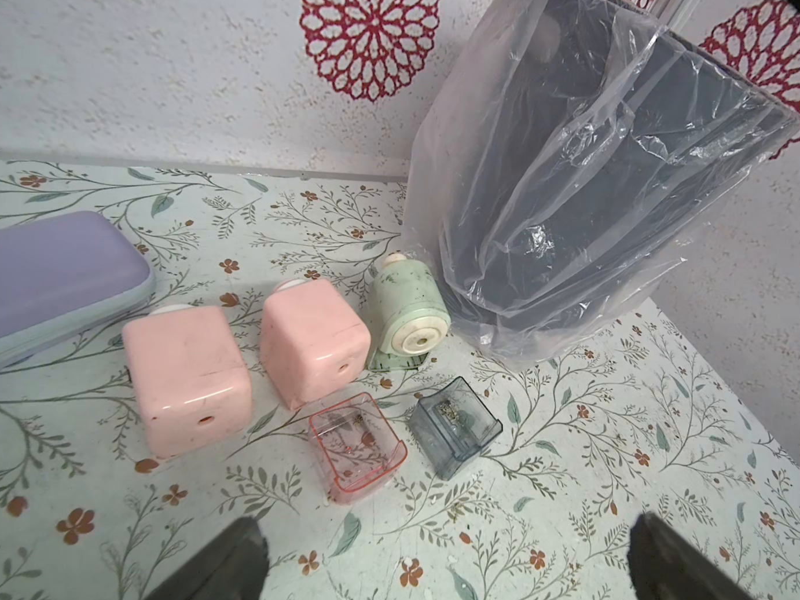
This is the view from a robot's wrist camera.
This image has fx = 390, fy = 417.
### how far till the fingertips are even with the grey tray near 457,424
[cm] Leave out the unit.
18.9

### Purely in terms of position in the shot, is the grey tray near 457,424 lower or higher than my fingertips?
higher

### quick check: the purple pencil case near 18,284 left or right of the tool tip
left

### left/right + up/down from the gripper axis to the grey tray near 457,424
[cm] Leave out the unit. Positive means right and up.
-0.1, -13.6

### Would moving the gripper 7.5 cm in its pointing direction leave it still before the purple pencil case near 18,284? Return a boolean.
true

